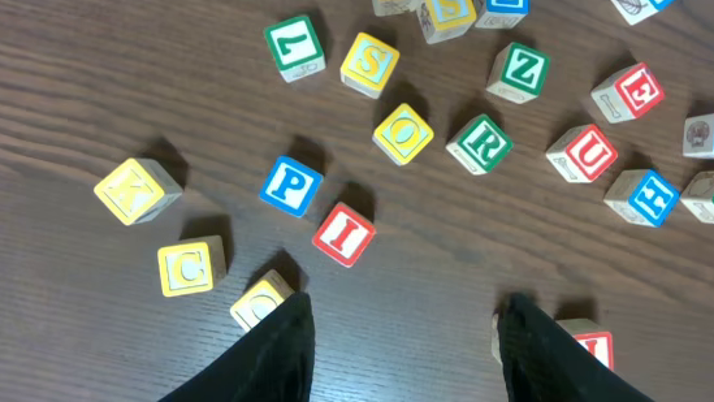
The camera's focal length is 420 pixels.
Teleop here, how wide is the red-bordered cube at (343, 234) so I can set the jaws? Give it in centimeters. 3.0
